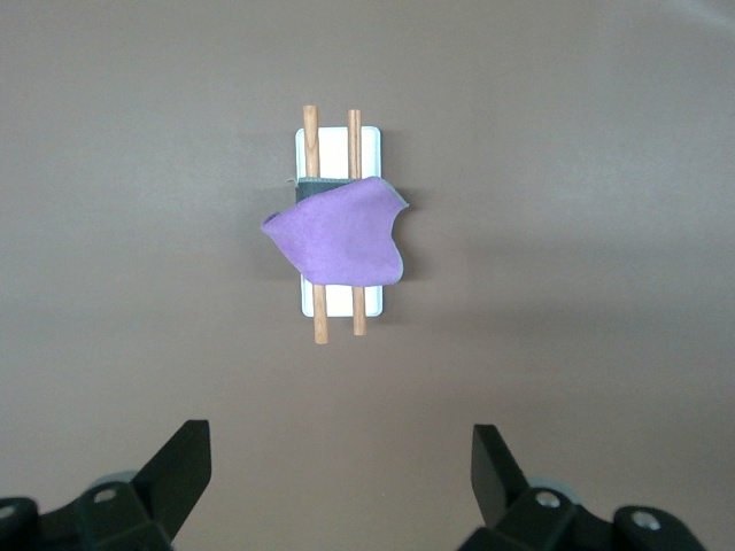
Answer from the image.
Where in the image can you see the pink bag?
Pink bag not found
how far is pixel x=613, y=39 from the towel at x=339, y=234 in real life
Measure in mm.
419
